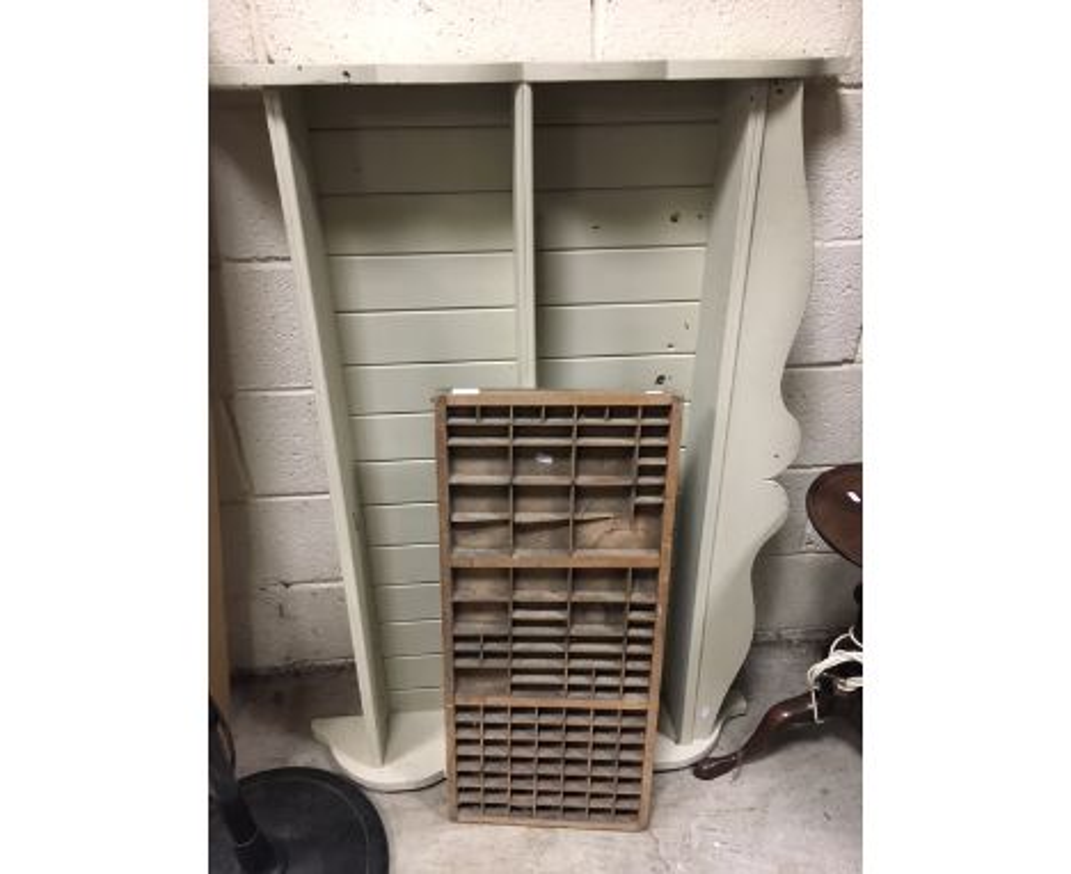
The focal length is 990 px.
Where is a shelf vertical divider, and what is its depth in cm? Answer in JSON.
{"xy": [525, 232], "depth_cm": 171.0}
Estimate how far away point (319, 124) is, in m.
1.759
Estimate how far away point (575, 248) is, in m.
1.876
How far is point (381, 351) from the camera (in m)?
1.919
